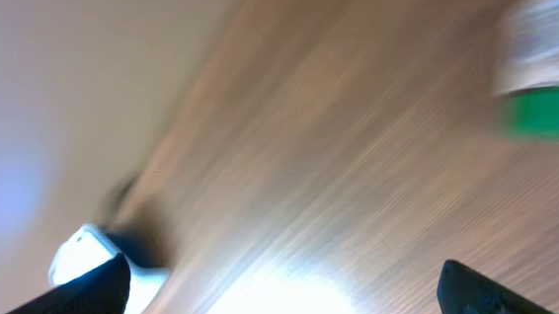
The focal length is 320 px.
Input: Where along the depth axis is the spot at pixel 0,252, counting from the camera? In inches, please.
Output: 16.9
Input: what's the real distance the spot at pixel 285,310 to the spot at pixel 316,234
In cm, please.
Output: 8.9
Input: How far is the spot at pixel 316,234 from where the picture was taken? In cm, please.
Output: 31.3
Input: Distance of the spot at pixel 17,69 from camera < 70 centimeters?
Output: yes
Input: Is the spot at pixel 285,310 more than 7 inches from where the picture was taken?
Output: yes
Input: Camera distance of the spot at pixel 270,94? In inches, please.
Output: 13.9
